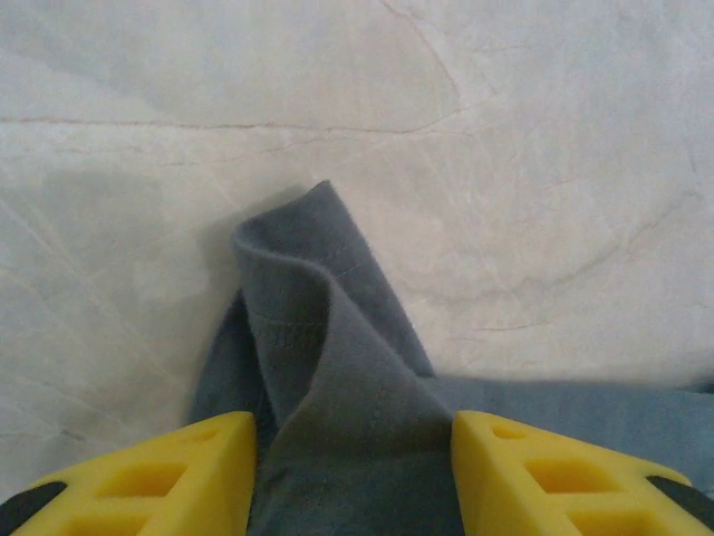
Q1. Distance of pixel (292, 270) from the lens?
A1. 96 mm

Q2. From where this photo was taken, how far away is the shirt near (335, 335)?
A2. 89 mm

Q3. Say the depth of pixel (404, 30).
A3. 125 mm

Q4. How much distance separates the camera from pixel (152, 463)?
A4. 70 mm

